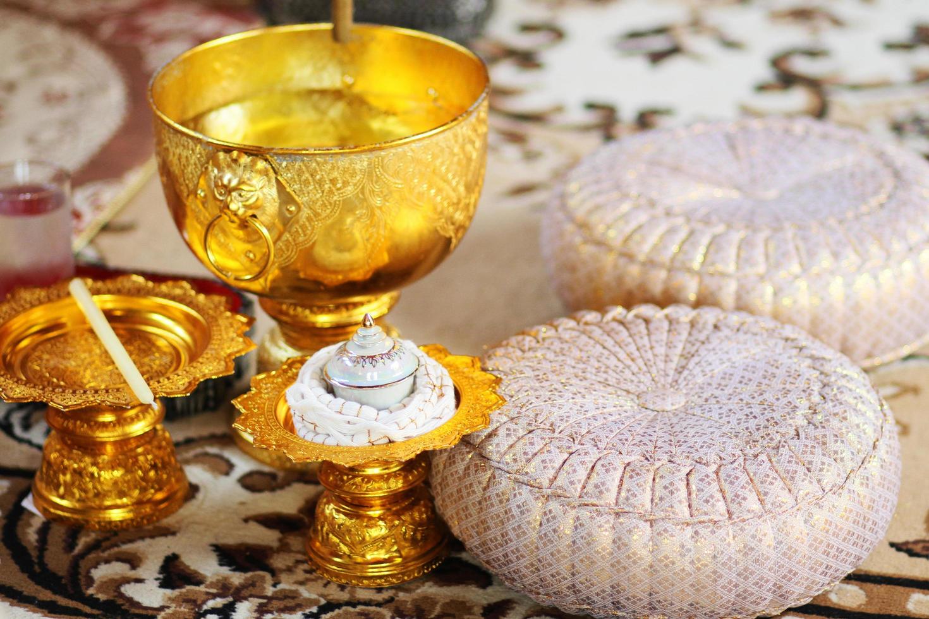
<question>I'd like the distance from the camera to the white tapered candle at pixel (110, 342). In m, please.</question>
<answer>1.18 m</answer>
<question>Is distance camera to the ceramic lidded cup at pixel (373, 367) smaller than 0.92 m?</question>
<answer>nope</answer>
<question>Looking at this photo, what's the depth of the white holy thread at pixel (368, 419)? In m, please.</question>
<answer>1.17 m</answer>
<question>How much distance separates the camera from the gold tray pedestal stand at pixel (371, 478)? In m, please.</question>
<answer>1.23 m</answer>
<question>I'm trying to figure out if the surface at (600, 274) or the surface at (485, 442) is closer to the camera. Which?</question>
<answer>the surface at (485, 442)</answer>
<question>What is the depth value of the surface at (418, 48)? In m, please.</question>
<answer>1.45 m</answer>
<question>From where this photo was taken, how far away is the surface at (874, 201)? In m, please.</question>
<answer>1.47 m</answer>
